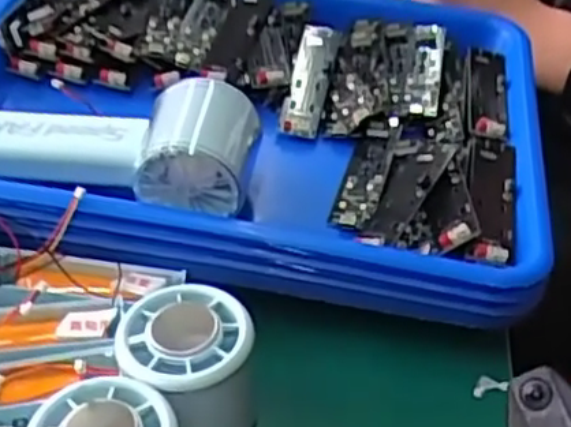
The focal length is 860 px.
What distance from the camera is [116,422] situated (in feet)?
1.04

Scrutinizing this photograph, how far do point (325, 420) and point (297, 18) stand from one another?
27.9 cm

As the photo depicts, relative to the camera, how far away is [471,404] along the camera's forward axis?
42.3 centimetres

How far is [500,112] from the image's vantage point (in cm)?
52.7

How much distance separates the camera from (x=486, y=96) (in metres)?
0.54

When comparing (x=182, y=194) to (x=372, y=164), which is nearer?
(x=182, y=194)

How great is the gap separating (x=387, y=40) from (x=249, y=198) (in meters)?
0.17

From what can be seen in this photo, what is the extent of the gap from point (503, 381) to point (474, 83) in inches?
8.09

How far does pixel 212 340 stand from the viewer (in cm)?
35.1

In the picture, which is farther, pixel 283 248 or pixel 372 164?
pixel 372 164

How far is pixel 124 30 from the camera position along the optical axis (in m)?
0.53

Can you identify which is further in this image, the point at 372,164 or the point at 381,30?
the point at 381,30

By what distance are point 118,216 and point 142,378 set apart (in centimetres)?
10.1

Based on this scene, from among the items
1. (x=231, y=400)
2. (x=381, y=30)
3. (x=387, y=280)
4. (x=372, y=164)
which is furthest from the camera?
(x=381, y=30)

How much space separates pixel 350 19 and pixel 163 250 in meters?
0.24

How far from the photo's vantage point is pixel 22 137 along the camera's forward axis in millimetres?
434

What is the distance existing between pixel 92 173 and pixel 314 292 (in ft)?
0.42

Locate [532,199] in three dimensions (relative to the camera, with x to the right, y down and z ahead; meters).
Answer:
(0.130, -0.007, 0.459)

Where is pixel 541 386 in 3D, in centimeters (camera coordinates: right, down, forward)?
(8.9, 6.0, 30.0)

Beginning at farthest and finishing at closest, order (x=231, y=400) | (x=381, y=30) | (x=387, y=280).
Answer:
1. (x=381, y=30)
2. (x=387, y=280)
3. (x=231, y=400)

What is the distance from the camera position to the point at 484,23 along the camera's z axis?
0.59 meters

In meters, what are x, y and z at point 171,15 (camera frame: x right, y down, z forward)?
(-0.073, -0.126, 0.552)

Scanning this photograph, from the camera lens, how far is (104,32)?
0.52 meters
